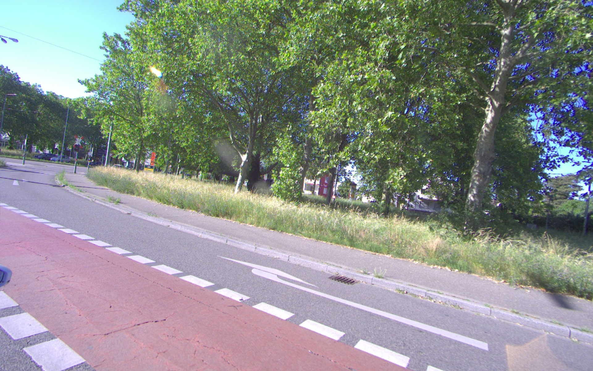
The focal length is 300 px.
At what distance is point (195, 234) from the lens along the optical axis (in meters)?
8.83

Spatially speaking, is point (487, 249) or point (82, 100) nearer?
point (487, 249)

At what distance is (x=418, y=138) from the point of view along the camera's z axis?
9295 mm

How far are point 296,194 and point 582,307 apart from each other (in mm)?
12823

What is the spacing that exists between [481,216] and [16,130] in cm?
8797

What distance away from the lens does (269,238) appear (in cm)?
888

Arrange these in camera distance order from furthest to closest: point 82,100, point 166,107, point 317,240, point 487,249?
point 82,100, point 166,107, point 317,240, point 487,249

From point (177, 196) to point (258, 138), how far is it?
17.4m

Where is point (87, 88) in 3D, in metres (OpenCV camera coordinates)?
(-20.05, -9.62, 29.05)

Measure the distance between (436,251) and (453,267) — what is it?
0.65 meters

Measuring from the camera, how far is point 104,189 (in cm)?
1864

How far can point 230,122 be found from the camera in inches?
1016

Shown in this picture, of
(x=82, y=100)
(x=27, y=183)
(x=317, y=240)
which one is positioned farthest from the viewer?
(x=82, y=100)

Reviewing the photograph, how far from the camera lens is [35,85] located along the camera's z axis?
75338 millimetres

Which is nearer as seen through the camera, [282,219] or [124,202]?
[282,219]

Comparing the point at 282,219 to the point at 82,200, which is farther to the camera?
the point at 82,200

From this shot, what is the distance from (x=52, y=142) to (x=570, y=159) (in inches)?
3719

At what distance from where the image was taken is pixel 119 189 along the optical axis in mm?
17502

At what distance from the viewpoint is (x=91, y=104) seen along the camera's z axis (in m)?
28.2

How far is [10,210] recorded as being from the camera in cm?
836

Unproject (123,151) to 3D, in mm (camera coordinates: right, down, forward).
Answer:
(-19410, -4487, 33830)

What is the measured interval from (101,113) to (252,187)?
17.0 m

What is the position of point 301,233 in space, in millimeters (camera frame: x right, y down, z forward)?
(113, 1234, 9951)
